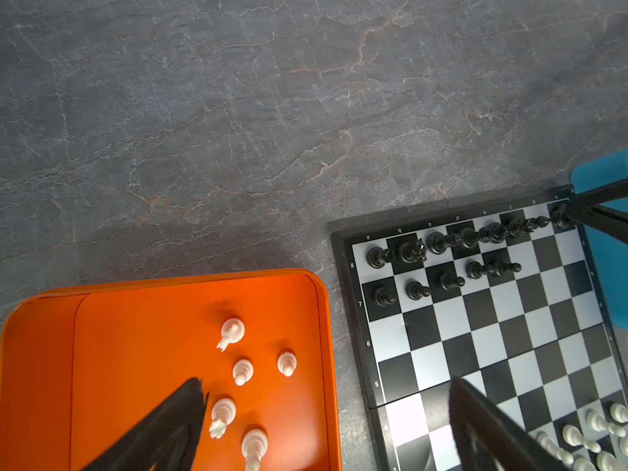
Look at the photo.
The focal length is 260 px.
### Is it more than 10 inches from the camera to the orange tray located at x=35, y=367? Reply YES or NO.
NO

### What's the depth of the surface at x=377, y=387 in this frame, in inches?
Approx. 8.5 inches

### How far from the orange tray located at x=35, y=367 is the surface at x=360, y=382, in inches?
Approx. 8.8 inches

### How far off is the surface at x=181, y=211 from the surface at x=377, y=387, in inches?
Approx. 8.5 inches

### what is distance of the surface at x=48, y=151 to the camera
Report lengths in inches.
Approx. 8.7 inches

